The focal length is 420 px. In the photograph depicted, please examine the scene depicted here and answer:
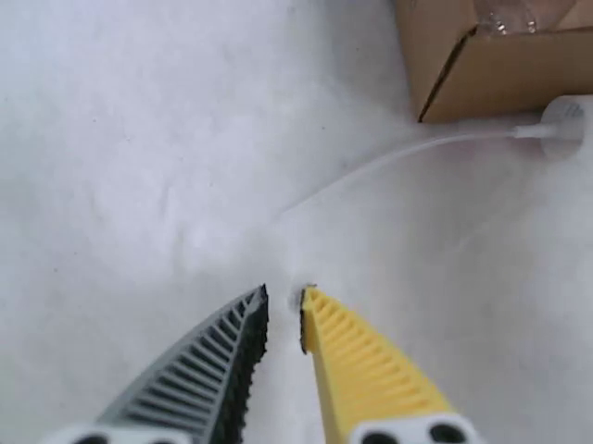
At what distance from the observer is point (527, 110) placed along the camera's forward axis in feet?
0.570

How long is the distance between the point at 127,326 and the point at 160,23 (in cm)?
13.2

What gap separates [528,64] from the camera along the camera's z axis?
0.456ft

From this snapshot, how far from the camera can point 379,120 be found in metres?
0.174

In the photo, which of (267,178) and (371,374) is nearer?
(371,374)

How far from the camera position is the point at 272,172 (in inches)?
6.73

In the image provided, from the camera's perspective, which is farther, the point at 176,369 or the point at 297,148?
the point at 297,148

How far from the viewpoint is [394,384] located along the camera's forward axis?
0.100 meters

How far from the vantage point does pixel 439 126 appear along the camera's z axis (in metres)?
0.173

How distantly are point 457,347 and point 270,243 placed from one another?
0.080 metres

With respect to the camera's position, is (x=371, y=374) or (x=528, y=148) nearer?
(x=371, y=374)

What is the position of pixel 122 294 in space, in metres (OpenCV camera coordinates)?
(-0.067, 0.027, 0.162)

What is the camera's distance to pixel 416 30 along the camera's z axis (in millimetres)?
159

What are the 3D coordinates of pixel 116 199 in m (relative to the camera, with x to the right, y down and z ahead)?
(-0.074, -0.010, 0.170)

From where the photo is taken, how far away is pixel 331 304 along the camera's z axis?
5.28 inches

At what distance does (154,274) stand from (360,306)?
81mm

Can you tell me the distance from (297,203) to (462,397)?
94 millimetres

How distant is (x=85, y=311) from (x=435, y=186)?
145 mm

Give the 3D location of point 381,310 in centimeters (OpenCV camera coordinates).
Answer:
(3.2, 3.3, 15.9)

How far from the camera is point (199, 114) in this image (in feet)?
0.582

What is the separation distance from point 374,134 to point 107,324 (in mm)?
129
